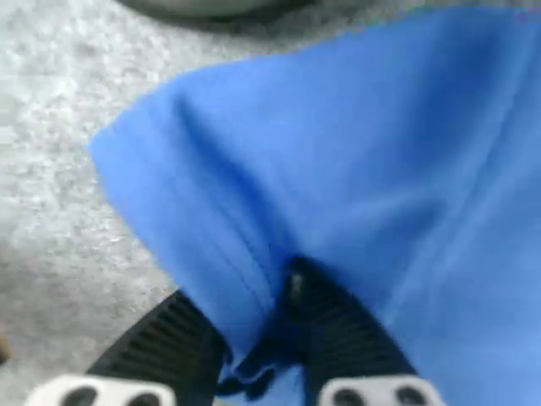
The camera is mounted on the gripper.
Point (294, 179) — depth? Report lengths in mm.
118 mm
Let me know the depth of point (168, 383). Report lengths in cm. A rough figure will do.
8 cm
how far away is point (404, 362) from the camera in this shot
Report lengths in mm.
85 mm
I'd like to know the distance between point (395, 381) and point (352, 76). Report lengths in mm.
76 mm
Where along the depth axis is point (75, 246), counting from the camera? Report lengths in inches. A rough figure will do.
5 in
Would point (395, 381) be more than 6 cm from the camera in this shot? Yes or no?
yes
